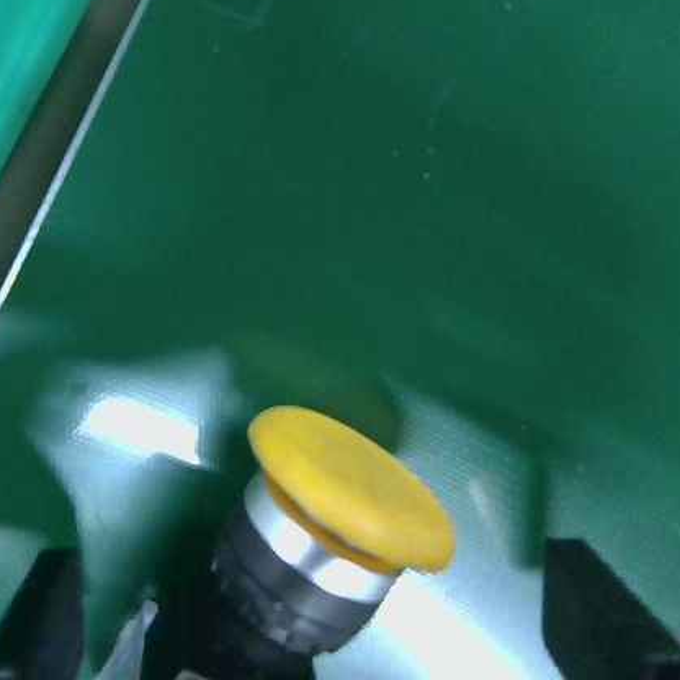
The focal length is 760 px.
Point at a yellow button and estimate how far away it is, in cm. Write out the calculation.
Position in the image: (362, 496)
Edge pixels: (249, 432), (454, 544)
Span in the image = √((454 − 249)² + (544 − 432)²) = 234 px
Real span ≈ 3.8 cm
Distance from the camera = focal length × real span ÷ span in the image = 760 × 3.8 ÷ 234 = 12.3 cm
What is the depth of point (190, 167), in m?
0.130
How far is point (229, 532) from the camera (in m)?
0.133
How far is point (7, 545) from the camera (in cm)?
14.3
